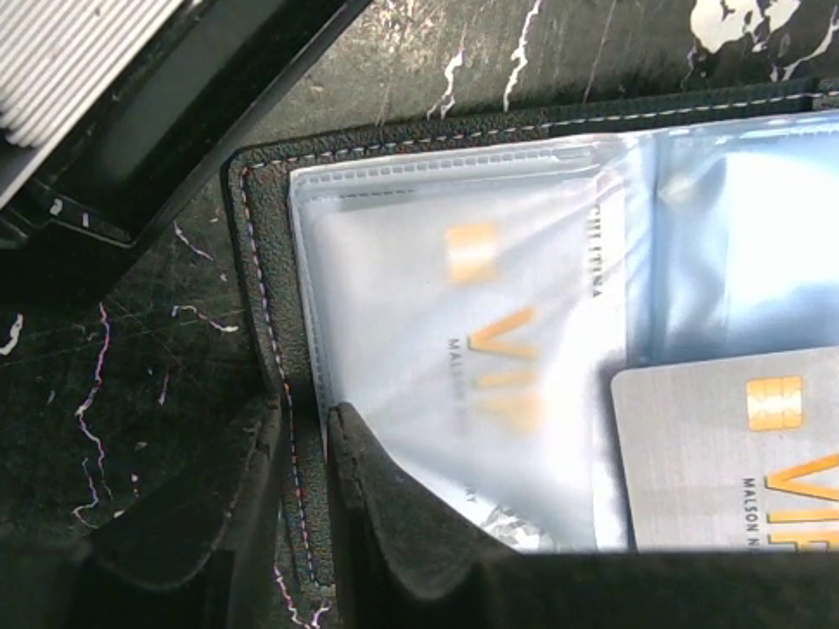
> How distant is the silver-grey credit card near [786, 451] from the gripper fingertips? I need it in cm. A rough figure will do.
Around 9 centimeters.
